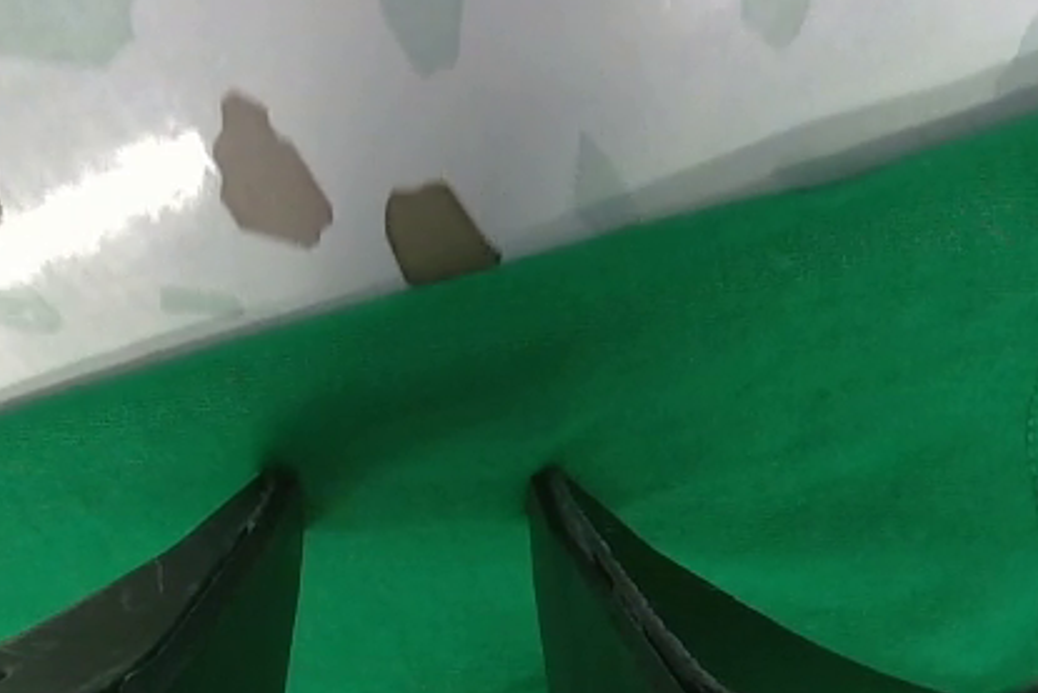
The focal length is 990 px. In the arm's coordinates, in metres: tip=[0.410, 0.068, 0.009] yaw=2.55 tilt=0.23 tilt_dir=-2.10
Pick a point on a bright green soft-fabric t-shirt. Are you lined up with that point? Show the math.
Bright green soft-fabric t-shirt: pixel (891, 399)
Going straight down, the gripper lands at: (411, 489)
Error right in the picture: about 0.067 m
Error up in the picture: about 0.019 m
Picture right, in the arm's axes = (cos(yaw), sin(yaw)) = (cos(2.55), sin(2.55)) = (-0.830, 0.558)
Picture up, in the arm's axes = (-sin(yaw), cos(yaw)) = (-0.558, -0.830)
Move = error right * picture right + error up * picture up = 0.067 * (-0.830, 0.558) + 0.019 * (-0.558, -0.830) = (-0.066, 0.022) m
Target = tip + move = (0.410, 0.068) + (-0.066, 0.022) = (0.344, 0.090) m
Length of the move = sqrt((-0.066)^2 + 0.022^2) = 0.070 m
Lined up (within 0.02 m)? 0.070 >= 0.02, so no
